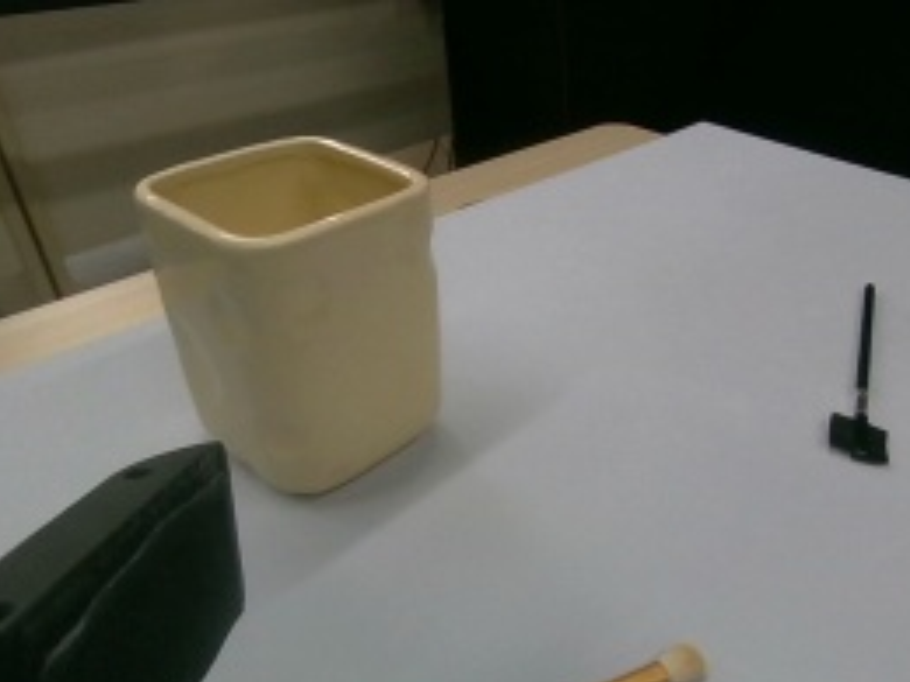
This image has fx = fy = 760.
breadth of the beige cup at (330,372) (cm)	9.8
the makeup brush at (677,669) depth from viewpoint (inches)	9.1
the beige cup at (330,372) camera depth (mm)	262
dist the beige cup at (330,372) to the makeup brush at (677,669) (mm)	149
